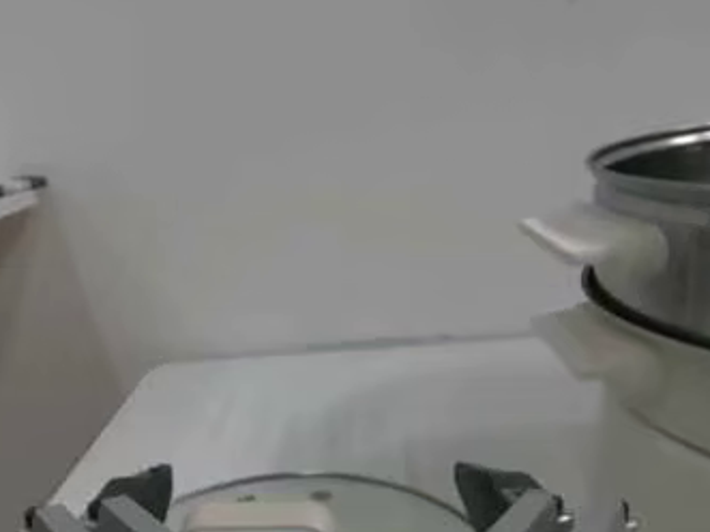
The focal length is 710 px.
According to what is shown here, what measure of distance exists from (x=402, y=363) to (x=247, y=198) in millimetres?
233

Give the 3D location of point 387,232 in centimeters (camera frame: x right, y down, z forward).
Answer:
(3.1, -3.3, 74.1)

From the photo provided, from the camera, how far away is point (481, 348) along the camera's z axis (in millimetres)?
738

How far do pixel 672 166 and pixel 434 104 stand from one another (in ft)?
0.885

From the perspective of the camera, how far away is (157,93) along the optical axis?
71.4 cm

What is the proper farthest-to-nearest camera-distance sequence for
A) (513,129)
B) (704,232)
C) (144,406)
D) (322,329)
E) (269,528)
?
(322,329) → (513,129) → (144,406) → (269,528) → (704,232)

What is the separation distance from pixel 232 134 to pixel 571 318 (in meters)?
0.427

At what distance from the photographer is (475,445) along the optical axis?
0.552 metres

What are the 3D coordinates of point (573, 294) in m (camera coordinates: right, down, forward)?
(0.222, 0.031, 0.750)

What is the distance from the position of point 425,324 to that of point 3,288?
47.6 centimetres

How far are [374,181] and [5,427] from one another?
0.528 m

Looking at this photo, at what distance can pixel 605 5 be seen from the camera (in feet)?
2.223

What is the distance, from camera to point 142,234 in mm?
749

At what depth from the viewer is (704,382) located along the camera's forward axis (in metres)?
0.338

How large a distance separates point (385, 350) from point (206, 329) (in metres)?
0.198

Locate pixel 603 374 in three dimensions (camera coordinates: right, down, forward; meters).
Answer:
(0.124, 0.055, 0.367)

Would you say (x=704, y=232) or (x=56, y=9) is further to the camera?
(x=56, y=9)

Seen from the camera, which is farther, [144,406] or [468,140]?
[468,140]

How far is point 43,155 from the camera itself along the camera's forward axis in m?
0.732

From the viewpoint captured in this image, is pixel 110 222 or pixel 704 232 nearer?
pixel 704 232

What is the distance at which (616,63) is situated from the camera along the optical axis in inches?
27.19

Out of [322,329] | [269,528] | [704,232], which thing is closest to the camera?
[704,232]

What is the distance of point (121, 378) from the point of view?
787 millimetres
